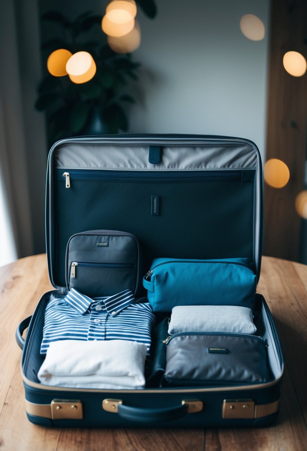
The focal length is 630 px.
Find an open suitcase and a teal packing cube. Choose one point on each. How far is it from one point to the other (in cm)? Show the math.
Open suitcase: at (164, 229), depth ≈ 145.2 cm
Teal packing cube: at (200, 283), depth ≈ 133.6 cm
Difference across the image ≈ 13.6 cm
Depth difference = 145.2 - 133.6 = 11.6 cm
Straight-line distance = √(difference across the image² + depth difference²) = √(13.6² + 11.6²) = 17.9 cm
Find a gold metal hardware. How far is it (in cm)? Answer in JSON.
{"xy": [66, 409], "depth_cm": 108.7}
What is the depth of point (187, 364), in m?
1.11
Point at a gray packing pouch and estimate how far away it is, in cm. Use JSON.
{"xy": [215, 359], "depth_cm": 112.0}
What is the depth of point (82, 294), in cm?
140.5
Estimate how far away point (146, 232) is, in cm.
145.5
